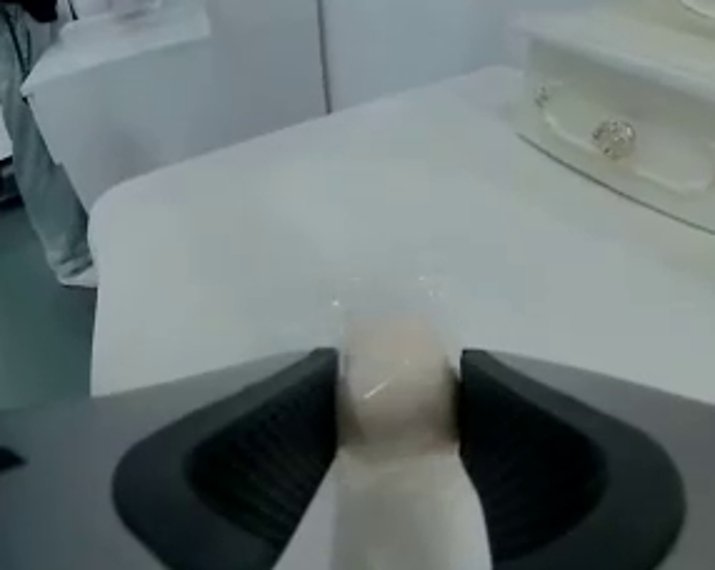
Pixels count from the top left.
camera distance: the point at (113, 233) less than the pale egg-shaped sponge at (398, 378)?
nope
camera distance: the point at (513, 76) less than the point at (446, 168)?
nope
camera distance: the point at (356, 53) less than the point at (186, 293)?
nope
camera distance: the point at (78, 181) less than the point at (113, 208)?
nope
